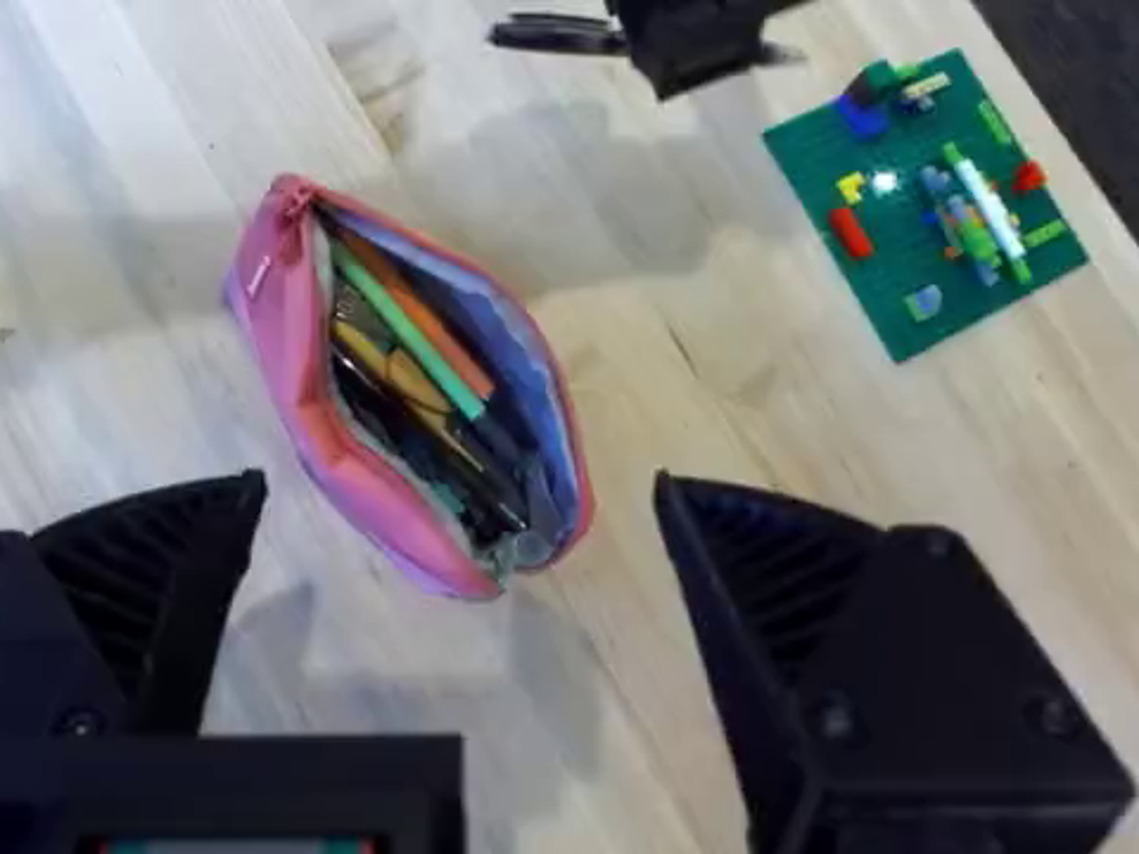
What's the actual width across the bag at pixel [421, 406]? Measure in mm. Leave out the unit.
117
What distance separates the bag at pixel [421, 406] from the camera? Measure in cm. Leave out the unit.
42.2
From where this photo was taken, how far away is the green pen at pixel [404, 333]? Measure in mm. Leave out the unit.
415
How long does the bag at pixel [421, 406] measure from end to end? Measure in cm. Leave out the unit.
21.4
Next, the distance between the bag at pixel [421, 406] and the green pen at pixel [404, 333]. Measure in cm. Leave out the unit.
3.7
